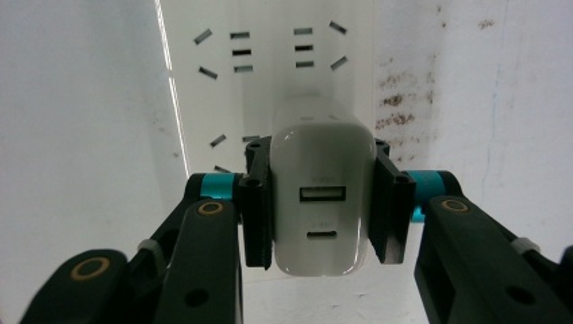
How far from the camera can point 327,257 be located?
0.096m

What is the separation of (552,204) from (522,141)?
0.054 m

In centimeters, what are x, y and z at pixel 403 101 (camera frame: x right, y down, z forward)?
(6.4, -3.2, 15.9)

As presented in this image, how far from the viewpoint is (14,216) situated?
158mm

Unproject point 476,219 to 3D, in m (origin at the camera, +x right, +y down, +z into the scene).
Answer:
(0.045, 0.014, 0.068)

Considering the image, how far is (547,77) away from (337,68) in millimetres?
132

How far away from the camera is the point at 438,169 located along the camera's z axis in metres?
0.174

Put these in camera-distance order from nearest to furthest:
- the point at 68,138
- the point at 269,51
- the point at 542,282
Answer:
the point at 542,282
the point at 269,51
the point at 68,138

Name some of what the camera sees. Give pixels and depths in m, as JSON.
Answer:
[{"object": "white charger", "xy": [323, 203], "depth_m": 0.090}]

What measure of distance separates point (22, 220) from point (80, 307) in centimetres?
15.6

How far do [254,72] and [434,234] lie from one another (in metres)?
0.088

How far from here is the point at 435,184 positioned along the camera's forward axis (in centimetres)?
8.7

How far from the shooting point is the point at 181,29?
4.44 inches

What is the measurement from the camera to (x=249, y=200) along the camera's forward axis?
3.13 inches

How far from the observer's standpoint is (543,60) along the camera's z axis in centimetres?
16.0

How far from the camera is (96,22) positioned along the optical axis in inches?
5.27

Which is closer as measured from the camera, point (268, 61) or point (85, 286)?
point (85, 286)

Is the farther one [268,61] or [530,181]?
[530,181]
